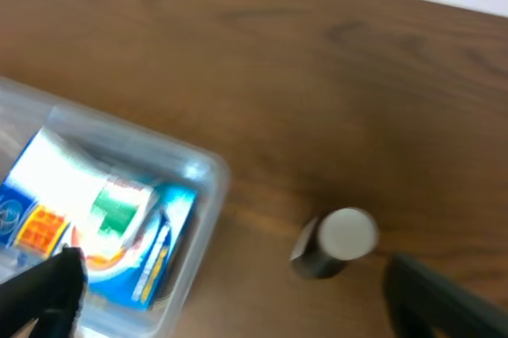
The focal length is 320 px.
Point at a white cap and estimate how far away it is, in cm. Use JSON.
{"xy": [348, 229], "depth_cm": 19.5}
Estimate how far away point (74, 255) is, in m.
0.090
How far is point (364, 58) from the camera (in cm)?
37.8
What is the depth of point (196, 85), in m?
0.364
